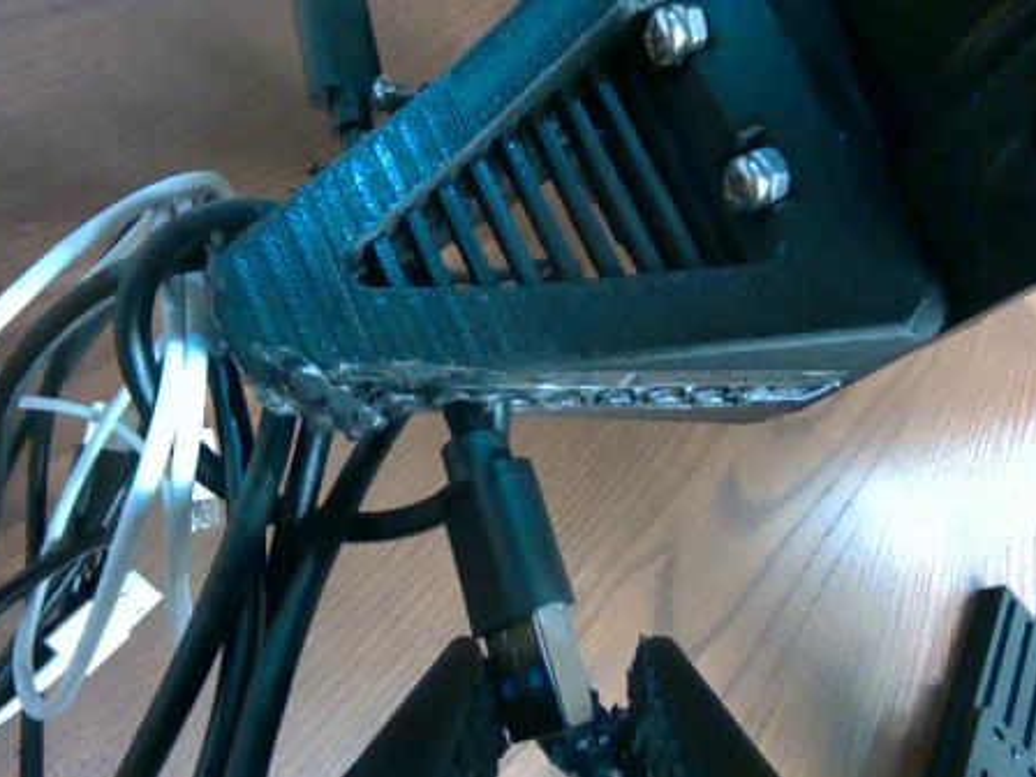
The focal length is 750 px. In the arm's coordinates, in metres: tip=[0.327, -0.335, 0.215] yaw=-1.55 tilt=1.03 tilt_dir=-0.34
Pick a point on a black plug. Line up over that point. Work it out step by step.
Black plug: pixel (512, 563)
Spot straight below the gripper: (560, 683)
Offset right in the picture ≈ -0.013 m
Offset up in the picture ≈ 0.011 m
Picture right, in the arm's axes = (cos(yaw), sin(yaw)) = (cos(-1.55), sin(-1.55)) = (0.021, -1.000)
Picture up, in the arm's axes = (-sin(yaw), cos(yaw)) = (1.000, 0.021)
Move = offset right * picture right + offset up * picture up = -0.013 * (0.021, -1.000) + 0.011 * (1.000, 0.021) = (0.011, 0.013) m
Target = tip + move = (0.327, -0.335) + (0.011, 0.013) = (0.338, -0.322) m
Length of the move = sqrt(0.011^2 + 0.013^2) = 0.017 m
Already lined up (within 0.02 m)? 0.017 < 0.02, so yes
